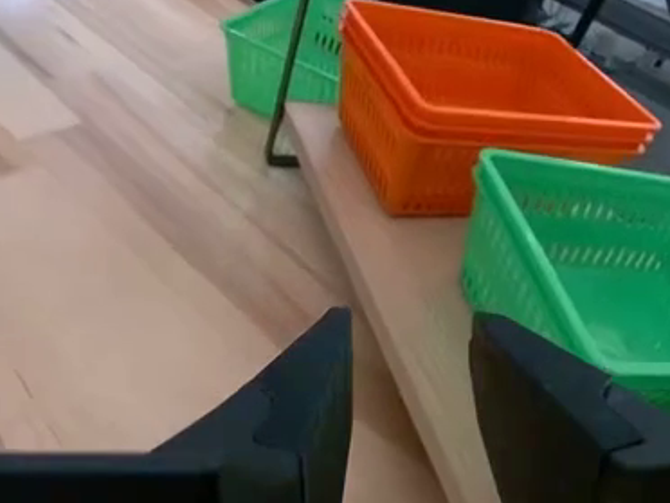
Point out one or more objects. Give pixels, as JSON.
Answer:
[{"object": "baskets", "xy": [494, 100]}]

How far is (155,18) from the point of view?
0.498 m

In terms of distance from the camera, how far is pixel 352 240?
28.7 centimetres

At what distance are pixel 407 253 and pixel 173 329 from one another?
4.58 inches

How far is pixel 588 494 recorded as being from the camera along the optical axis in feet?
0.210

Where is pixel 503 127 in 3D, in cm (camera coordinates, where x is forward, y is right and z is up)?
(26.3, 7.7, 5.7)

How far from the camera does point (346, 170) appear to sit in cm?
32.8

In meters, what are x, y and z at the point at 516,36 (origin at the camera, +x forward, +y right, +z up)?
(0.360, 0.114, 0.135)

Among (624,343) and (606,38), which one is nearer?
(624,343)

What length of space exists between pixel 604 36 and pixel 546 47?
2.858 m

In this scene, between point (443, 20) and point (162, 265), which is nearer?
point (162, 265)

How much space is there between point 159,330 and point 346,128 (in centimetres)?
15.7

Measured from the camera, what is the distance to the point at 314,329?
0.318 feet

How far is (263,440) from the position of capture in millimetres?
62

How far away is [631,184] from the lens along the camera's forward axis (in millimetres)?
273

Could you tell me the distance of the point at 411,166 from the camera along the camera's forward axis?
27.4cm

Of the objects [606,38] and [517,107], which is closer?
[517,107]

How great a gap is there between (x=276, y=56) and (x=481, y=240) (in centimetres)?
20.5
